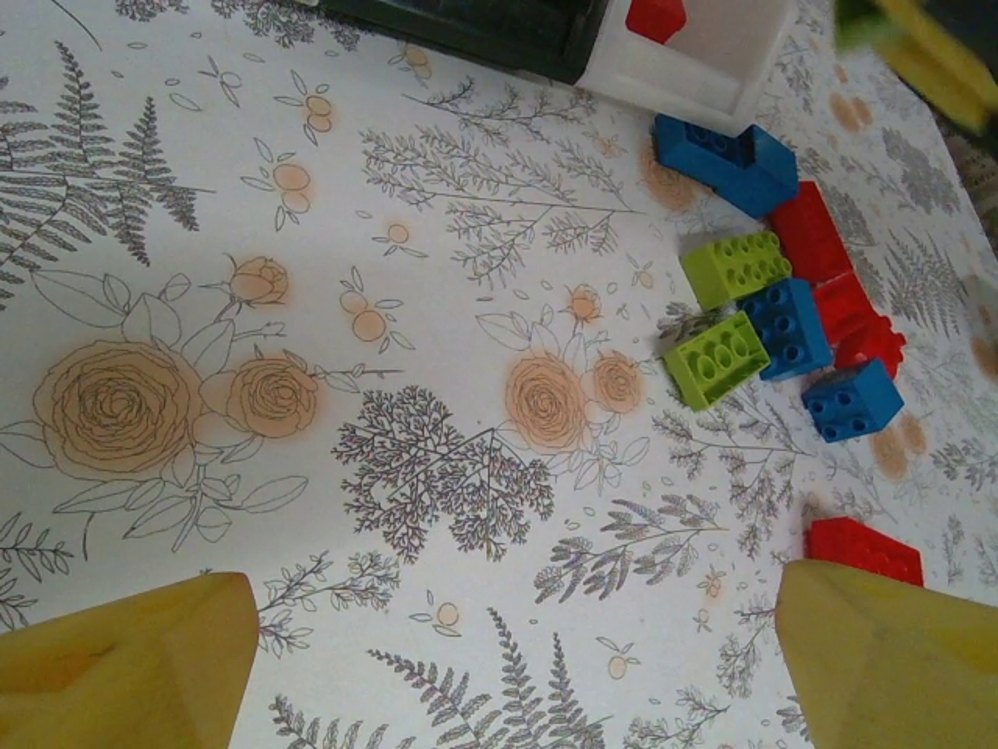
sideways and vertical correction to aim the gripper at the blue brick at <711, 156> (meters)? Answer in JSON. Positive means left and down. -> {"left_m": -0.114, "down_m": -0.034}
My fingers vs the blue lego at <782, 311>: how far apart, left to right (meters)? Answer in JSON. Count left as positive. -> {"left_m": -0.144}
Please estimate the fingertips' distance from the lime green brick at <708, 365>. In meters, please. Answer in JSON. -> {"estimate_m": 0.226}
